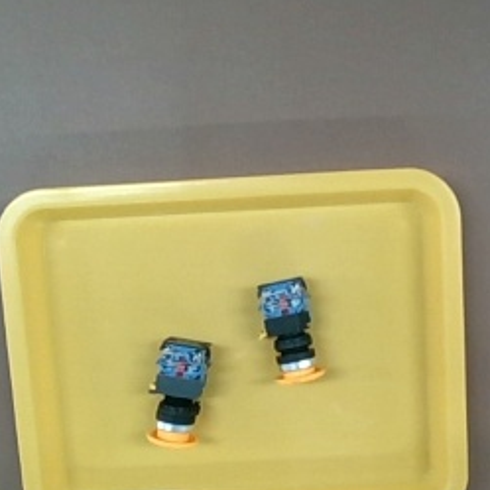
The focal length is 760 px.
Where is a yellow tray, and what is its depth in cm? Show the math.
Pixel: (36, 396)
Edges: (10, 367), (464, 344)
Apparent size = √((464 − 10)² + (367 − 344)²) = 455 px
Real size ≈ 33.9 cm
Distance from the camera = focal length × real size ÷ apparent size = 760 × 33.9 ÷ 455 = 56.6 cm
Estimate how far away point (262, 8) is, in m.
0.555
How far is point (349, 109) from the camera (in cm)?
56.3
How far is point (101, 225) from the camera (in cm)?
57.4
